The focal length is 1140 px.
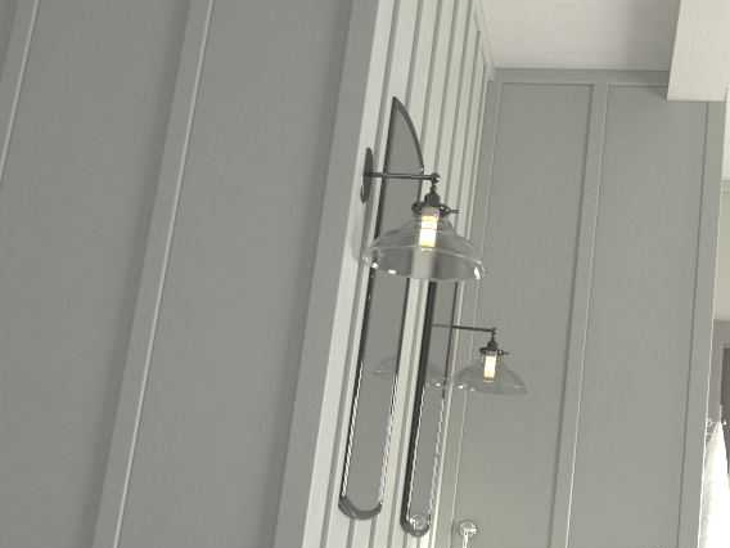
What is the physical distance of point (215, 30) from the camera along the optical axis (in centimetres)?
227

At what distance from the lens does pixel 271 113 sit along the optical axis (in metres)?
2.20

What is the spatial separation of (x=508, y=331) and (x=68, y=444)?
6.52 feet

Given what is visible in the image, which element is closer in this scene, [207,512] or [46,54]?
[207,512]

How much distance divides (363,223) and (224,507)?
2.04 feet

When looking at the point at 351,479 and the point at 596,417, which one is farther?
the point at 596,417

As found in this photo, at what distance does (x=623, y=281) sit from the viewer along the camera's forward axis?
12.4 ft

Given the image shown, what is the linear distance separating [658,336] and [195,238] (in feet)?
6.55

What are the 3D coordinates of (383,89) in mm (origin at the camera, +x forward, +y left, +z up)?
(2343, -36, 376)

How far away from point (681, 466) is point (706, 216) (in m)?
0.79

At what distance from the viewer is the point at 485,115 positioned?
4.00m

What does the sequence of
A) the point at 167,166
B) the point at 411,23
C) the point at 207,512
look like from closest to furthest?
the point at 207,512 → the point at 167,166 → the point at 411,23

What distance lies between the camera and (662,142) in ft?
12.7

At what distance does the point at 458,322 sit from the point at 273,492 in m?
1.75

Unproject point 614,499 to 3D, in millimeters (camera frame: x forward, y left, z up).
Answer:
(3614, -749, -686)

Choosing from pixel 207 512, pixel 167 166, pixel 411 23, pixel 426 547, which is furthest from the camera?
pixel 426 547

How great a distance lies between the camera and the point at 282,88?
7.25 feet

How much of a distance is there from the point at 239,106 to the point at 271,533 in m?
0.82

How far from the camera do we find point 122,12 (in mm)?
2325

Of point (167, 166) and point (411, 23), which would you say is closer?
point (167, 166)

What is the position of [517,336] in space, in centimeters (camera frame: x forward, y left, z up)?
(379, -48, -20)

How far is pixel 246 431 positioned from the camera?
2.05 m

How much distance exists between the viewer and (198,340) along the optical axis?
211cm
